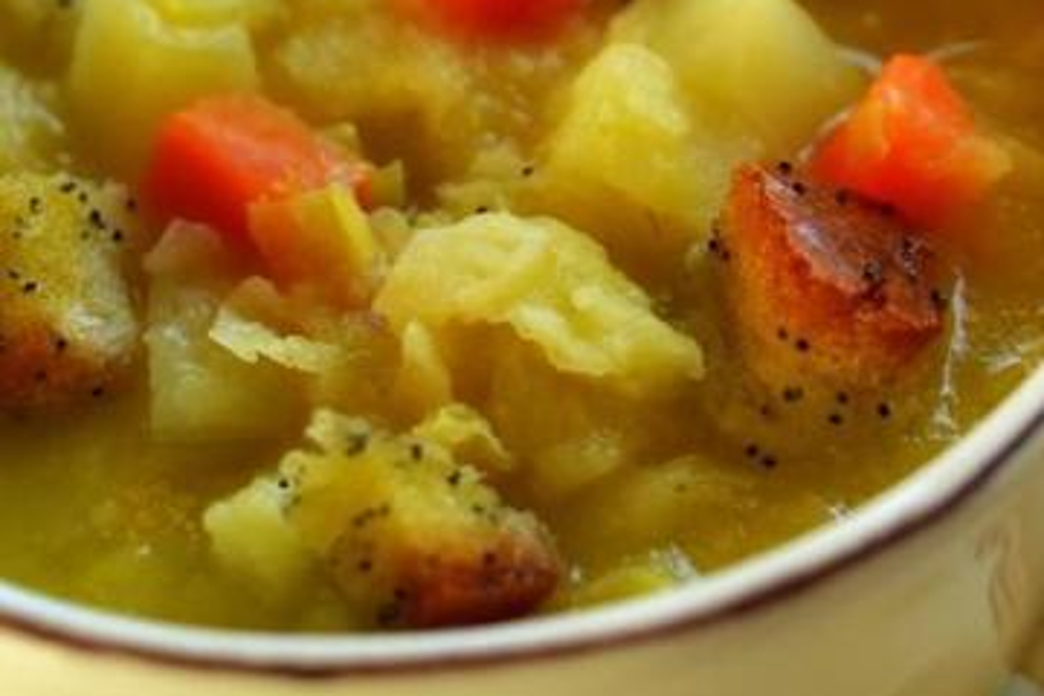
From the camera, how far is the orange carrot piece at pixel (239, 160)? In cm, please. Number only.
34.4
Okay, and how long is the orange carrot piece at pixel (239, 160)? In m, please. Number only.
0.018
